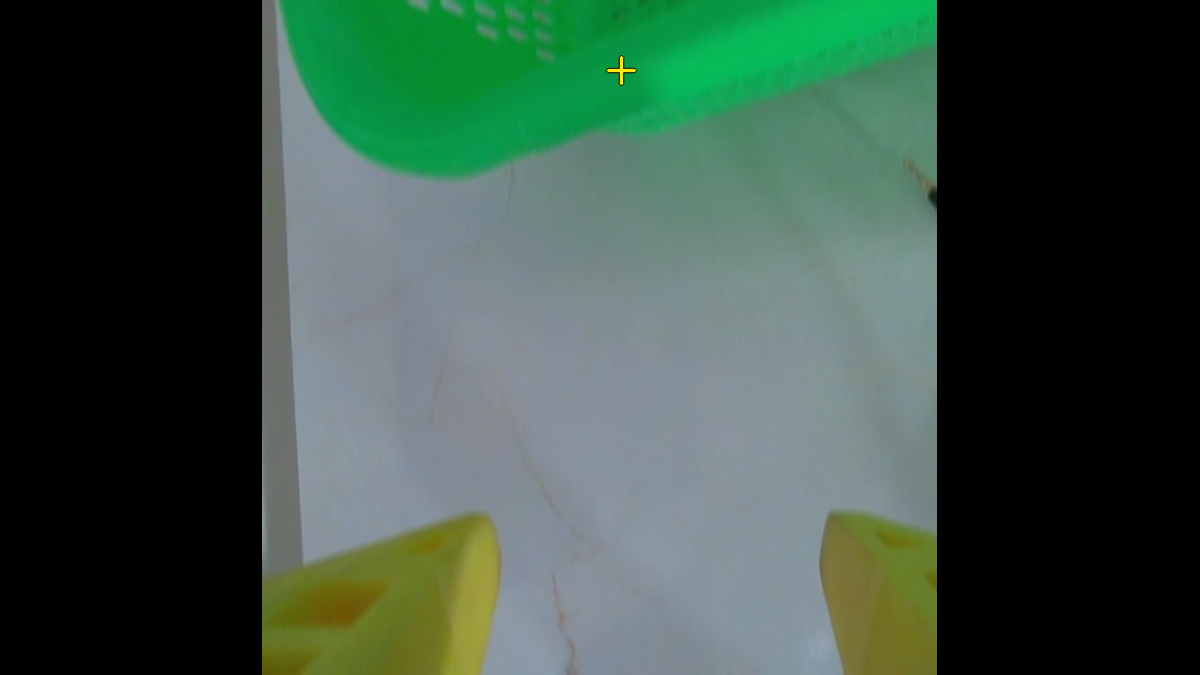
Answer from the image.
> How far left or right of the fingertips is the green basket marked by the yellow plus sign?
Looks like 0.3 in left.
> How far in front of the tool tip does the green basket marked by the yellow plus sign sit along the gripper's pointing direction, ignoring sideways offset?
Estimated 1.6 in.
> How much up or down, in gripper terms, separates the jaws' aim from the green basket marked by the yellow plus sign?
Nudge it 2.8 in up.
